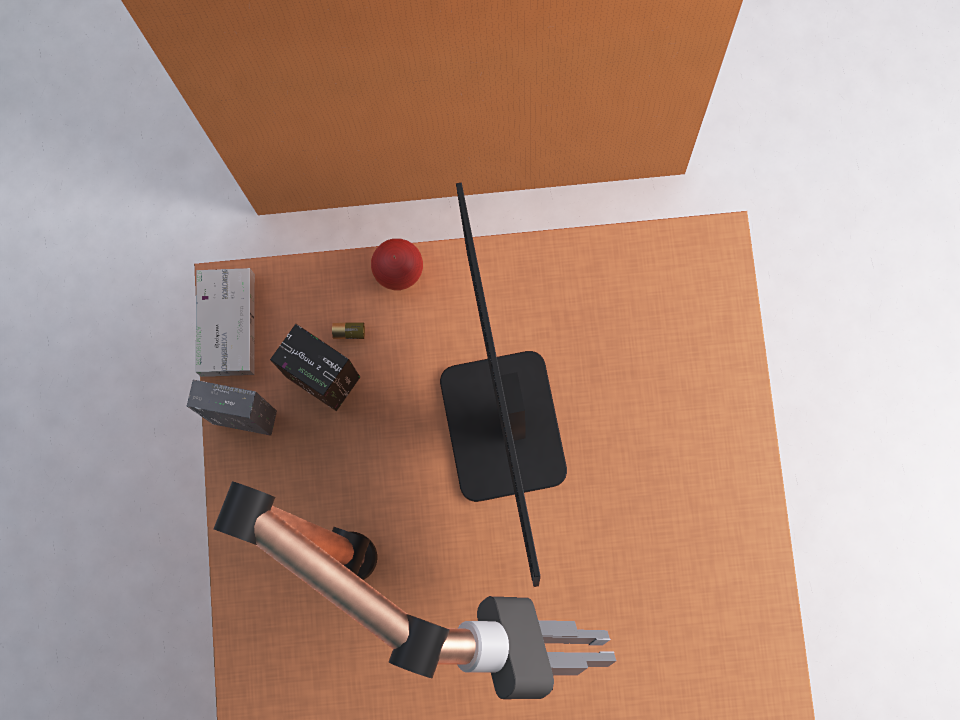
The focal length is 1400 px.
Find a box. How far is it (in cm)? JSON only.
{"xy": [315, 367], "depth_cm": 208.3}
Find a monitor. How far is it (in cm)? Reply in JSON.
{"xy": [483, 420], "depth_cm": 219.6}
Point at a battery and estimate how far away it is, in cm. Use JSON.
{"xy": [348, 330], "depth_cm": 221.6}
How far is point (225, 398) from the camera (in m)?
2.047
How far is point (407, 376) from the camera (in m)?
2.225
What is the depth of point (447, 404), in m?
2.203
